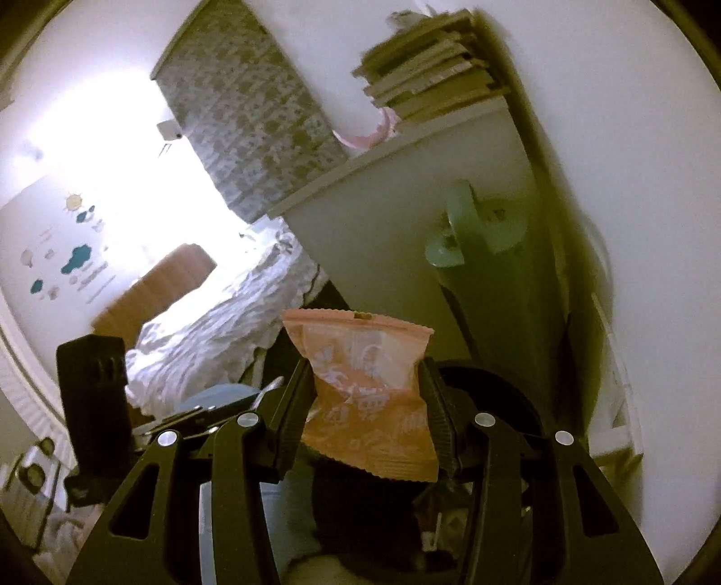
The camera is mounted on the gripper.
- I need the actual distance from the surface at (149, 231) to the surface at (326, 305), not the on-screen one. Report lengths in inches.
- 102.1 in
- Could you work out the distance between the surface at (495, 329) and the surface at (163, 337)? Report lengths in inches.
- 89.3 in
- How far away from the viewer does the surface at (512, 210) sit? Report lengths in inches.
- 15.8 in
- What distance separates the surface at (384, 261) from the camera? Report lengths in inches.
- 25.8 in
